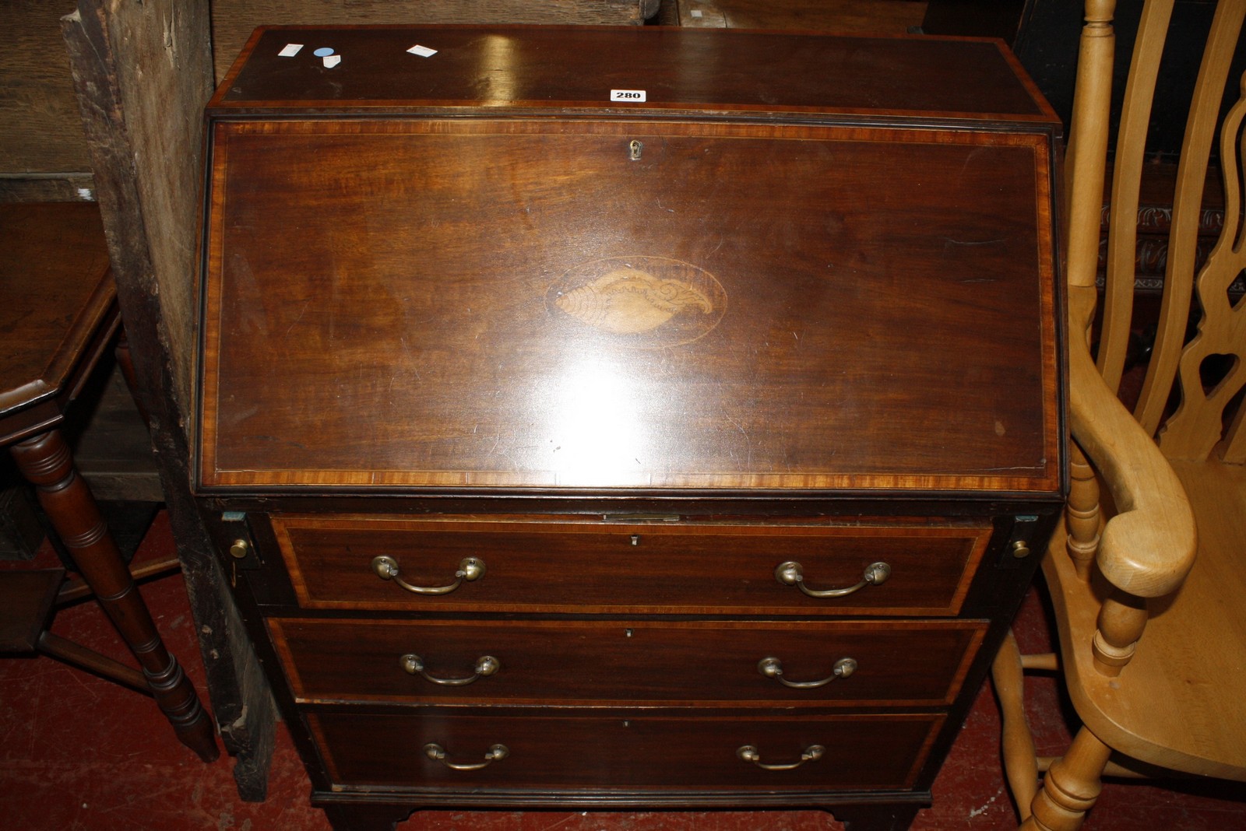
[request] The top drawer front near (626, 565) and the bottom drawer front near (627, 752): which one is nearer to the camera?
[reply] top drawer front
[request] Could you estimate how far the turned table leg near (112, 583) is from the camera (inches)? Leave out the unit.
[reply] 55.8
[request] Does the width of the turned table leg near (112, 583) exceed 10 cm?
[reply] no
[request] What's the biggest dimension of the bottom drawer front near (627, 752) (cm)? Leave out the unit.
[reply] 67.1
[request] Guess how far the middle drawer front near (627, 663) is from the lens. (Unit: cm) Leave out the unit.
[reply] 128.7
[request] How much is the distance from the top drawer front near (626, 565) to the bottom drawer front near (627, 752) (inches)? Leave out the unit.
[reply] 12.6
